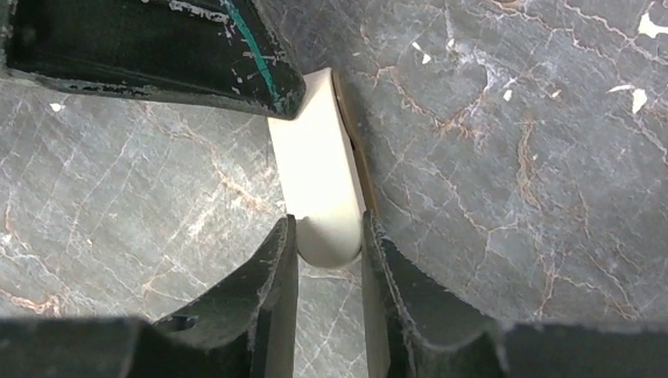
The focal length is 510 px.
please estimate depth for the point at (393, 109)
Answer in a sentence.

That's 18.2 centimetres.

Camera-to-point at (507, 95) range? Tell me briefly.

About 17.4 centimetres from the camera.

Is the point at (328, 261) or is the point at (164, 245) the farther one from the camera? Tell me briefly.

Farther: the point at (164, 245)

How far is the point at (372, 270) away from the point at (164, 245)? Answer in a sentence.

They're about 11.7 centimetres apart.

